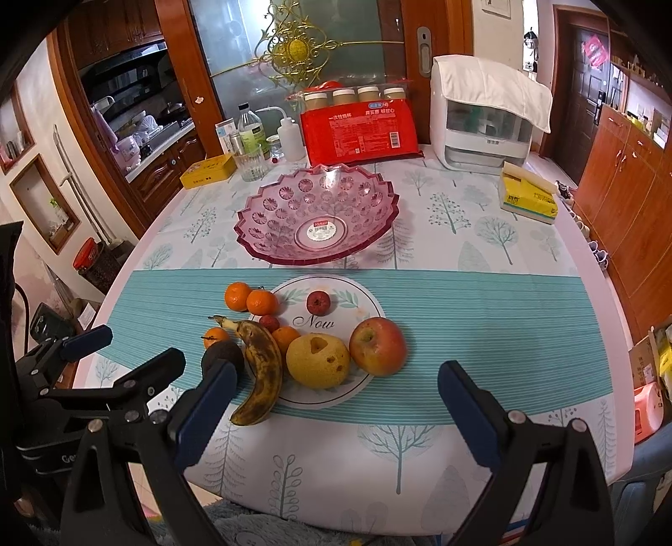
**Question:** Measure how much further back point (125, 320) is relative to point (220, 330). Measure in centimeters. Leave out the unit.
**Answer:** 7.3

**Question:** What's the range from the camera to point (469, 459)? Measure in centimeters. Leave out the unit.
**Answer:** 22.1

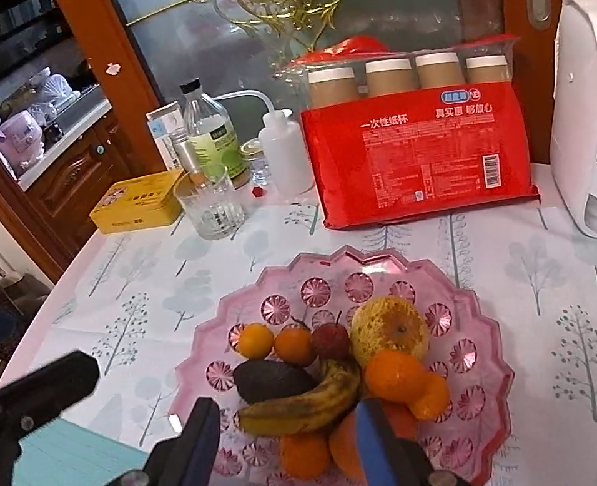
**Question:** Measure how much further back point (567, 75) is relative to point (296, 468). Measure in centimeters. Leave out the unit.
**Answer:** 8.8

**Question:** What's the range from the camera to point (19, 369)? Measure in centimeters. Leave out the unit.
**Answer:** 46.7

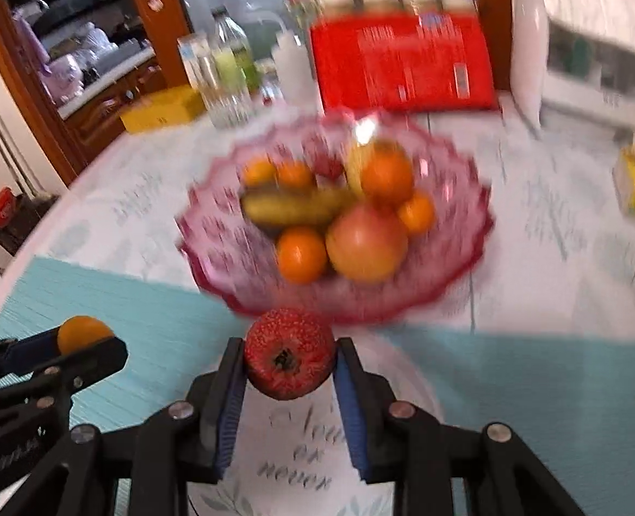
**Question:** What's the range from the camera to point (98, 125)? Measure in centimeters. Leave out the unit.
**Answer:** 120.2

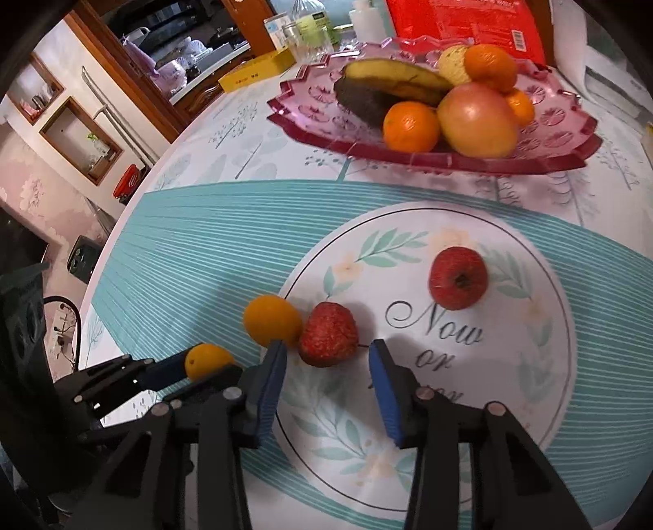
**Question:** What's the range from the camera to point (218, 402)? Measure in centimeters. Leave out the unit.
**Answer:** 7.0

